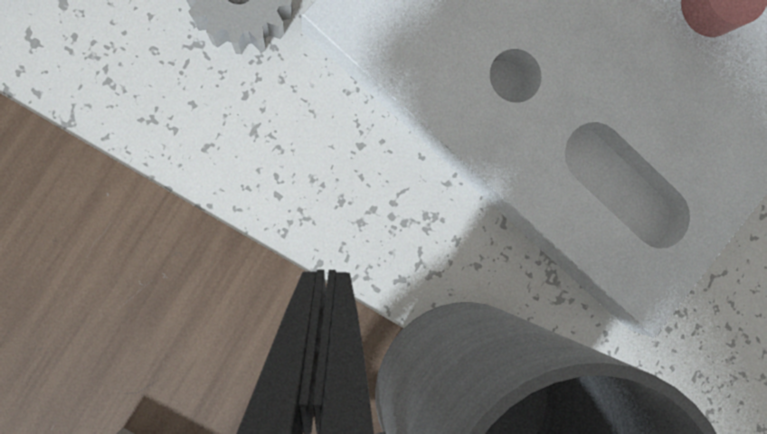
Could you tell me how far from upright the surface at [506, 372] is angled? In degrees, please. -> 0
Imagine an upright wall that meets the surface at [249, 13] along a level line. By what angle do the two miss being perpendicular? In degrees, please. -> 0
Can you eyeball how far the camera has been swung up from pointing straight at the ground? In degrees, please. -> 8
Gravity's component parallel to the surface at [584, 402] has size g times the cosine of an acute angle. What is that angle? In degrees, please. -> 0
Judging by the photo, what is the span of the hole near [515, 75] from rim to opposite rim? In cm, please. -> 2.2
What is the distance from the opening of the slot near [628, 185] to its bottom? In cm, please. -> 1.3
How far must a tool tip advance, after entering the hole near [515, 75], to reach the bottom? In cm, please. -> 1.6
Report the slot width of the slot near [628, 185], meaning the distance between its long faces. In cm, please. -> 2.6
